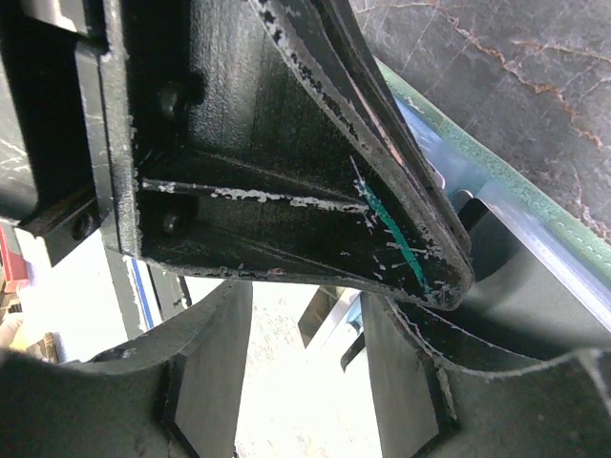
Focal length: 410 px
> What depth does the camera see point (564,390) at? Tell me briefly.
Its depth is about 3.5 centimetres.
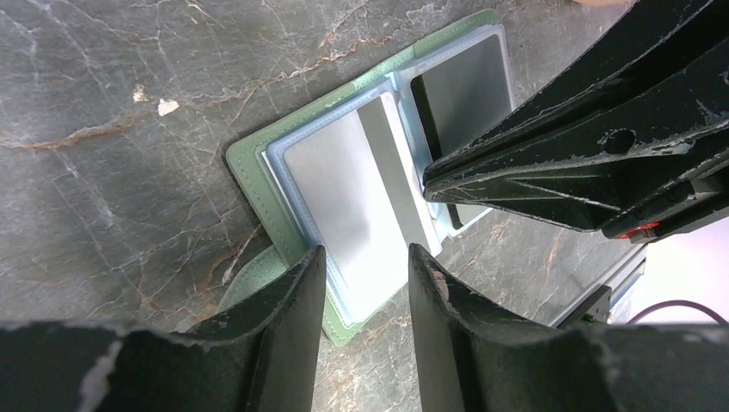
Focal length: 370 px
> What depth does the camera see point (516,167) at? Tell me briefly.
Its depth is about 14.3 centimetres.
